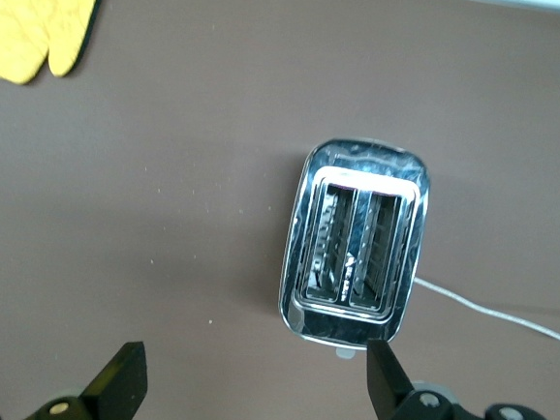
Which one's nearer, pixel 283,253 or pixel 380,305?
pixel 380,305
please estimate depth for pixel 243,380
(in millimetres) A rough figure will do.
639
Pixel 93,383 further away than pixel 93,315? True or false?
false
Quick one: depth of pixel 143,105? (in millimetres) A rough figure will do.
625
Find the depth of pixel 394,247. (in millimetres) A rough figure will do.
450
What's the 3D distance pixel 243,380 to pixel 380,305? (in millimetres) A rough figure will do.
318
